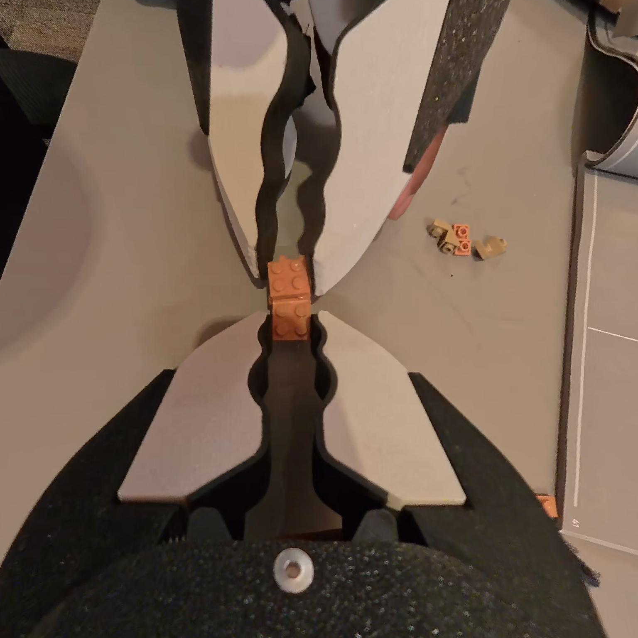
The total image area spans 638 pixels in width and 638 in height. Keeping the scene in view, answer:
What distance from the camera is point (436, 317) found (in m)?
0.170

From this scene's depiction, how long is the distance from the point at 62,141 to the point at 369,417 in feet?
0.719

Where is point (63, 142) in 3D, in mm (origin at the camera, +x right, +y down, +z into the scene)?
(-141, -96, 180)

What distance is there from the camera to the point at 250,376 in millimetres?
90

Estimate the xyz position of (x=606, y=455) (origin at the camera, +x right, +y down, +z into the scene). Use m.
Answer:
(0.126, 0.062, 0.154)

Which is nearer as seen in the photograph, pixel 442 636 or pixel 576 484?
pixel 442 636

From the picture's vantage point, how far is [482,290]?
0.581 feet

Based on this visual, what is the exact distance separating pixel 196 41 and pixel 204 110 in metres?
0.018

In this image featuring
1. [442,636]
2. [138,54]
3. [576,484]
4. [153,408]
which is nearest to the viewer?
[442,636]

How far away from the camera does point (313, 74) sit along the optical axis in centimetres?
20.9

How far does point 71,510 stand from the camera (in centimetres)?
5.5

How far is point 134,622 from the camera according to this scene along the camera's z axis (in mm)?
40

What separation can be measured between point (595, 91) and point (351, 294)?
20.1 cm

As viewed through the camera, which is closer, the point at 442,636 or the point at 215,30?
the point at 442,636

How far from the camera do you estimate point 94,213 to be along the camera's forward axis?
169 mm

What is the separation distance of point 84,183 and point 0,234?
2.48 inches

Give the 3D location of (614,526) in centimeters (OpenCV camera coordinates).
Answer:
(12.3, 8.8, 14.5)

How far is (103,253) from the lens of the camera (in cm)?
16.3

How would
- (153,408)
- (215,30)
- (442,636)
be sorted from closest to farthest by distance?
(442,636) → (153,408) → (215,30)

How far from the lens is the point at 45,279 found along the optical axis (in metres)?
0.155

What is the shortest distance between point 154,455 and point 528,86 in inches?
10.92

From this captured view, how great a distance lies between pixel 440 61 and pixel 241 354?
0.315ft

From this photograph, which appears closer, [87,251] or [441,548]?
[441,548]
